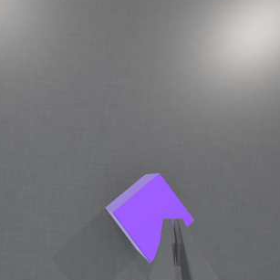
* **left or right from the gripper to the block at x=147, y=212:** Left
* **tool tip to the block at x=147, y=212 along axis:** 4.8 centimetres
